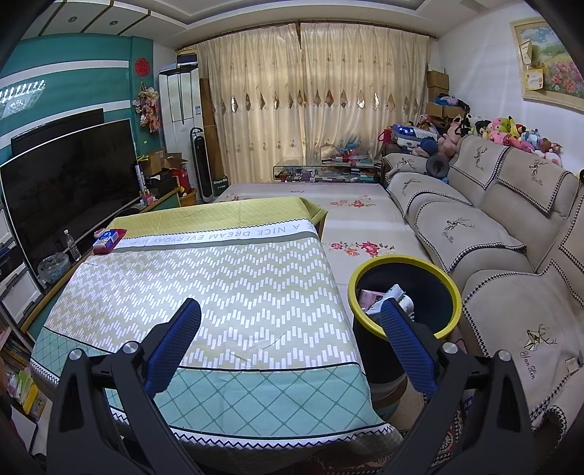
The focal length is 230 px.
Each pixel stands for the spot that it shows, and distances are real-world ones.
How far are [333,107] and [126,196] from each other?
2.642 m

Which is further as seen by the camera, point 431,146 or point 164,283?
point 431,146

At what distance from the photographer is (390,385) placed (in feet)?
1.457

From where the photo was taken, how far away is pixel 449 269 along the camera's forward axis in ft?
2.921

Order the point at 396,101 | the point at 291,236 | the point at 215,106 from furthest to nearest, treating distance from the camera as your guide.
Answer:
the point at 215,106 > the point at 396,101 > the point at 291,236

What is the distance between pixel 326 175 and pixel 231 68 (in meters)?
1.980

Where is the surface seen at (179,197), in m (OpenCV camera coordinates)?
(-1.265, -0.487, 2.318)

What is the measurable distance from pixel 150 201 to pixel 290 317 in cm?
210.2

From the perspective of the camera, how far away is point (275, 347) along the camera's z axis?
0.263m

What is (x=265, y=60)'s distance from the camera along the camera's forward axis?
2.228m

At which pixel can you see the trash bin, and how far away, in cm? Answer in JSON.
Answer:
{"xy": [404, 292], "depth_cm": 41.9}

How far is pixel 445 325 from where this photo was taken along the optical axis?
330 mm

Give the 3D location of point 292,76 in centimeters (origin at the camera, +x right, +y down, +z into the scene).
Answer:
(3.1, -210.1, 234.3)

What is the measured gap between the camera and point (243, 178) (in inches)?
122.04

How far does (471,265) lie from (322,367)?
3.089ft

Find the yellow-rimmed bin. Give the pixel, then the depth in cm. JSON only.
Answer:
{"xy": [452, 292], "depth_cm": 36.1}

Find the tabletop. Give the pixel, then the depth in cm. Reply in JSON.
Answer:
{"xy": [204, 289], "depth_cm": 35.8}

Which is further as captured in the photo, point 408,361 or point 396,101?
point 396,101

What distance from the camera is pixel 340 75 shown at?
2231mm

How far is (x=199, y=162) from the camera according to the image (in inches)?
95.00
